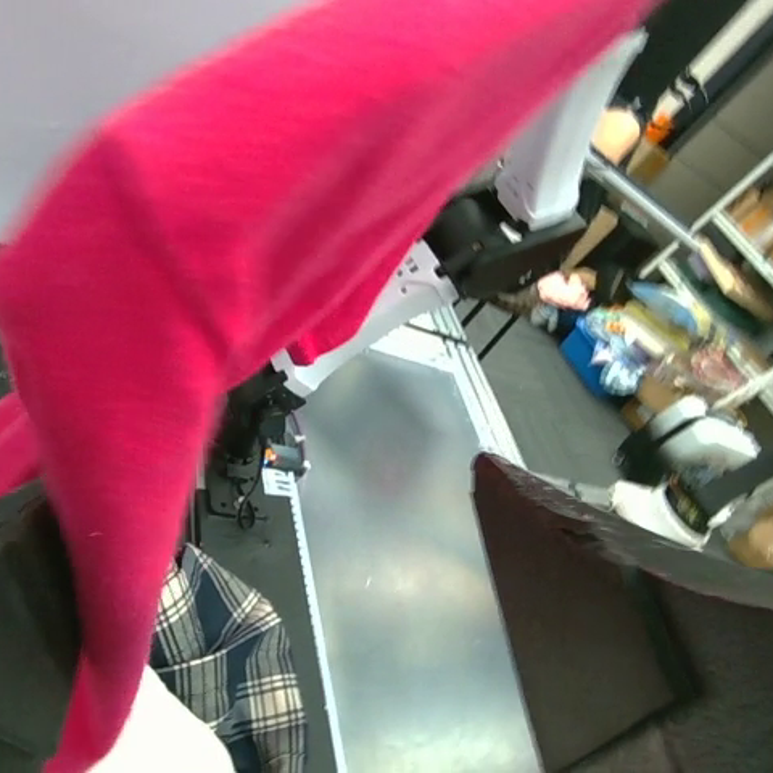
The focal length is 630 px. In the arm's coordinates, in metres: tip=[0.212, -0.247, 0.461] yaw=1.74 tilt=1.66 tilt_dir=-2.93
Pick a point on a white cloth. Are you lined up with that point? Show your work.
White cloth: pixel (163, 736)
Where the gripper would land, going straight down: below the picture
Error right in the picture ≈ 0.056 m
Error up in the picture ≈ 0.024 m
Picture right, in the arm's axes = (cos(yaw), sin(yaw)) = (cos(1.74), sin(1.74)) = (-0.168, 0.986)
Picture up, in the arm's axes = (-sin(yaw), cos(yaw)) = (-0.986, -0.168)
Move = error right × picture right + error up × picture up = 0.056 × (-0.168, 0.986) + 0.024 × (-0.986, -0.168) = (-0.033, 0.051) m
Target = tip + move = (0.212, -0.247) + (-0.033, 0.051) = (0.179, -0.196) m
Distance to move = √((-0.033)² + 0.051²) = 0.061 m
Lined up (within 0.02 m)? 0.061 ≥ 0.02, so no
